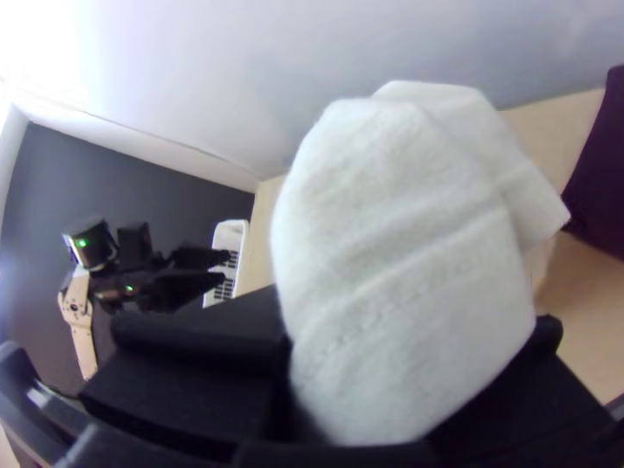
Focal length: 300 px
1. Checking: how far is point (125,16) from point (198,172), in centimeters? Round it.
roughly 128 cm
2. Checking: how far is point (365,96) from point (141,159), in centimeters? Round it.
roughly 153 cm
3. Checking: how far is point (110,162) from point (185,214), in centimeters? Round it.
roughly 59 cm
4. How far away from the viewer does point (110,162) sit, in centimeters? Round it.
roughly 146 cm
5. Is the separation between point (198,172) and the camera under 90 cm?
no
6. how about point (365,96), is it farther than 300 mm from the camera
yes
